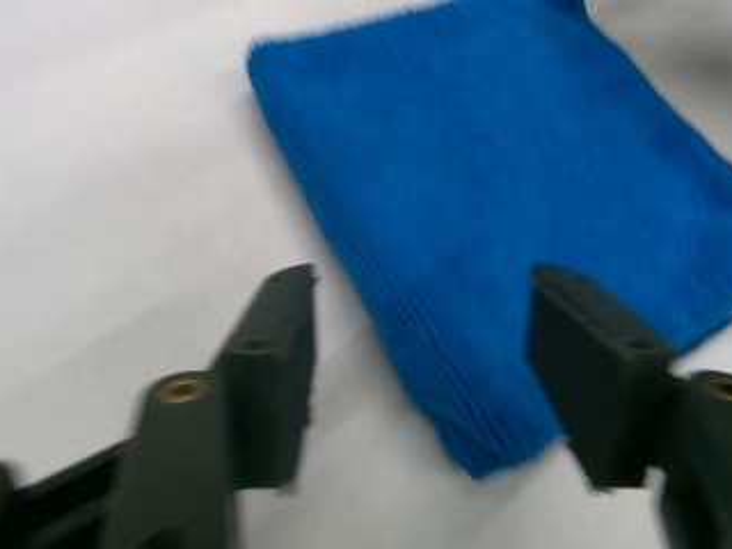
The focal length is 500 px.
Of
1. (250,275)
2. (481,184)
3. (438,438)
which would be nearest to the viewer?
(438,438)

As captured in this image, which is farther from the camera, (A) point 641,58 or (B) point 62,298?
(A) point 641,58

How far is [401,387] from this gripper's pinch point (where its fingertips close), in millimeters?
33

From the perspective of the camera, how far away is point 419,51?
194 millimetres

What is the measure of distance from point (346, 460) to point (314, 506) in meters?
0.013

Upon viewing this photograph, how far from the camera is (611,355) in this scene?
71 mm

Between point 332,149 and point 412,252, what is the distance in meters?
0.047

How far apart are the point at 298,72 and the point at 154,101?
0.052 meters

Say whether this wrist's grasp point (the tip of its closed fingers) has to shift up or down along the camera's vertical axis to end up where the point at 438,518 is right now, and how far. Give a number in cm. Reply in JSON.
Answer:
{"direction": "down", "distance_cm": 5.5}

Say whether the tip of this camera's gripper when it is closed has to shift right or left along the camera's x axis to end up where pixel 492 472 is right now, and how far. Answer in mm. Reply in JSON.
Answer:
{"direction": "right", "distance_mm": 21}

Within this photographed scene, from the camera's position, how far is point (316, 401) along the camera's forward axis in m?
0.135

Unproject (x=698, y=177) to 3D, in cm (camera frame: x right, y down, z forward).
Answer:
(13.0, -3.8, 19.0)

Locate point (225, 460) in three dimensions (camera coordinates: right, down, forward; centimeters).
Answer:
(-1.5, 2.0, 5.4)

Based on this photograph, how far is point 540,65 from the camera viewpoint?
0.206m

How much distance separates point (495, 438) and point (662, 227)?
0.111m

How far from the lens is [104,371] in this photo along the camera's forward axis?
13.0 centimetres

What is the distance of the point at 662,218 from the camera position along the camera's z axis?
0.178 meters

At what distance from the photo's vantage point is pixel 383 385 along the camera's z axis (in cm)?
13.8

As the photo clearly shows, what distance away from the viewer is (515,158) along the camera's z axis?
18.2cm

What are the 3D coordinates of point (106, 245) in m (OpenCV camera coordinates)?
(-0.077, -0.008, 0.147)

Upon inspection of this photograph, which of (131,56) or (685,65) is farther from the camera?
(685,65)

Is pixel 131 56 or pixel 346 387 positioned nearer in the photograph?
pixel 346 387

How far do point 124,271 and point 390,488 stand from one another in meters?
0.096

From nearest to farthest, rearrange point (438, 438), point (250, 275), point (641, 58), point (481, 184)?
1. point (438, 438)
2. point (250, 275)
3. point (481, 184)
4. point (641, 58)

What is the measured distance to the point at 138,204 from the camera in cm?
15.5

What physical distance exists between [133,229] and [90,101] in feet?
0.181

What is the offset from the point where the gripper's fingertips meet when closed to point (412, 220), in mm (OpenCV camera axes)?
(4, -25, 45)
